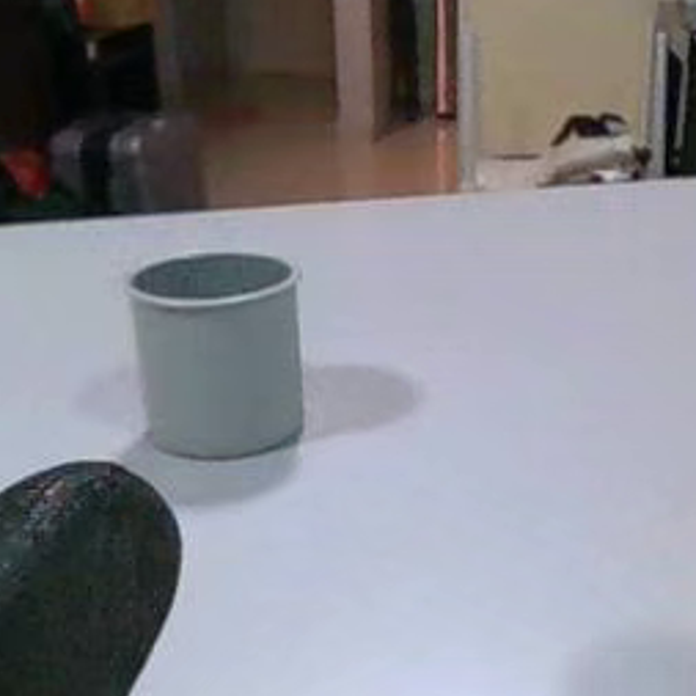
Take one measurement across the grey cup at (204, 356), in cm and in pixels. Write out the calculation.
Physical size ≈ 6.8 cm
Opposite edges: (138, 361), (299, 350)
Size in the image = √((299 − 138)² + (361 − 350)²) = 161 px
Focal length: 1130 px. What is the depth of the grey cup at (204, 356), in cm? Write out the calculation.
Distance from the camera = focal length × physical size / size in the image = 1130 × 6.8 / 161 = 47.7 cm
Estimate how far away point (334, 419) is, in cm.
53.7
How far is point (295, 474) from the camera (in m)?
0.49
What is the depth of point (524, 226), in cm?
84.7
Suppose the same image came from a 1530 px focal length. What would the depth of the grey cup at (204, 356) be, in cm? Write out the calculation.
Distance from the camera = focal length × physical size / size in the image = 1530 × 6.8 / 161 = 64.6 cm
